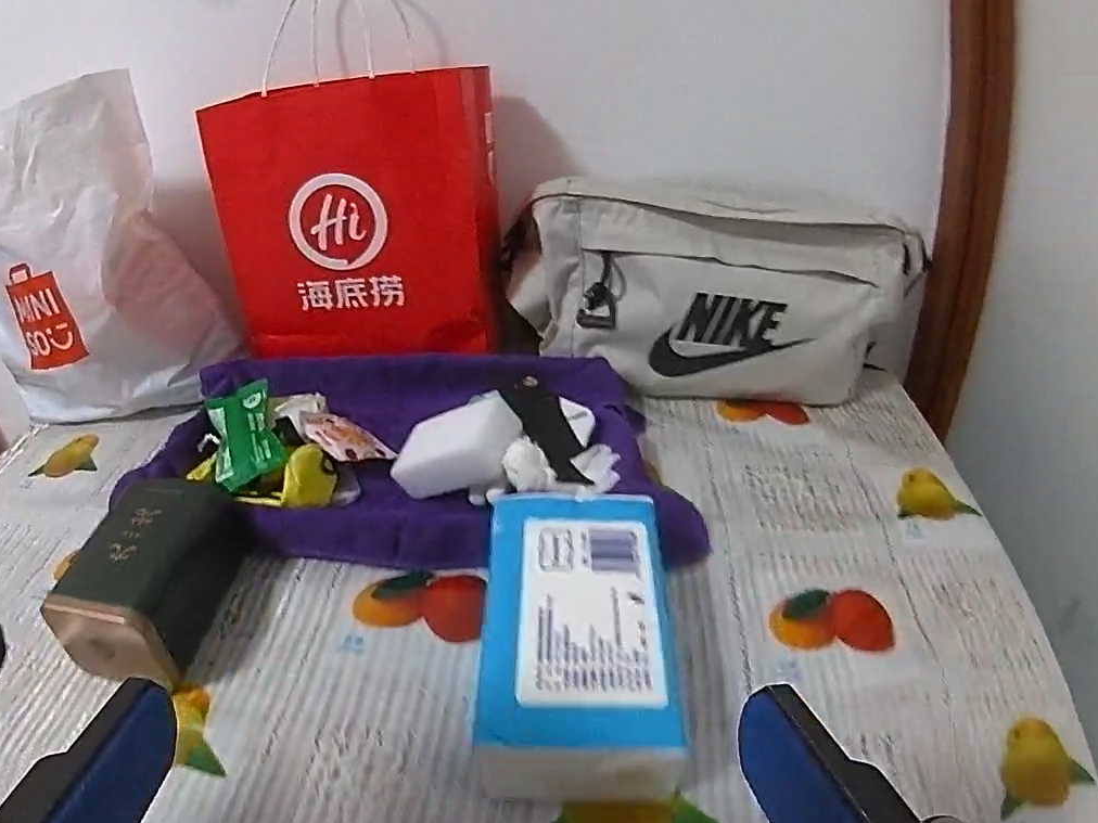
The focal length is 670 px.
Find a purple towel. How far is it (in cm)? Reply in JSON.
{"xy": [387, 396], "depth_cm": 57.5}
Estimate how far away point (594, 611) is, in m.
0.303
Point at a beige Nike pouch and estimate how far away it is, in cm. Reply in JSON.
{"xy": [701, 287], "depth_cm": 49.2}
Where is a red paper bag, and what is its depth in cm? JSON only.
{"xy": [357, 200], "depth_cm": 49.9}
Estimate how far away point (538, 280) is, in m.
0.556
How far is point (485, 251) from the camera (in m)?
0.543
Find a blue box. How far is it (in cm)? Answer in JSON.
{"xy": [581, 684], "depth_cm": 27.3}
